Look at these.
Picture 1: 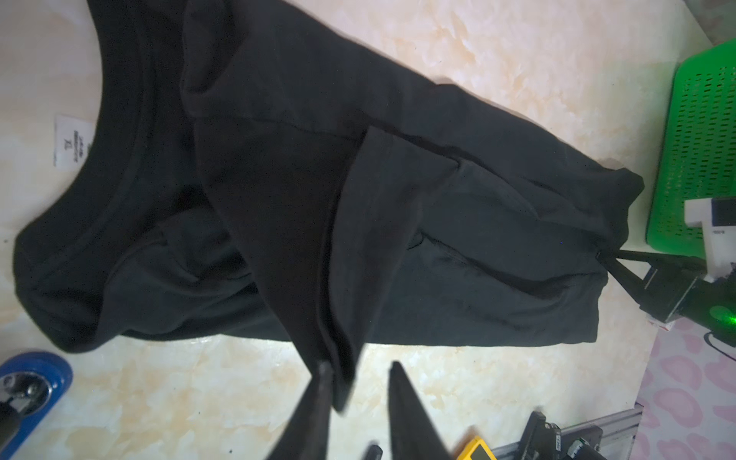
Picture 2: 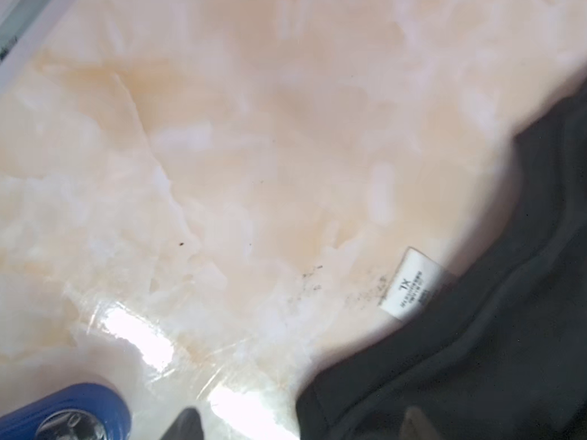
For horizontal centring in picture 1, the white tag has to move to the right.
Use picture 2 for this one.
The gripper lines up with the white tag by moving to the right.
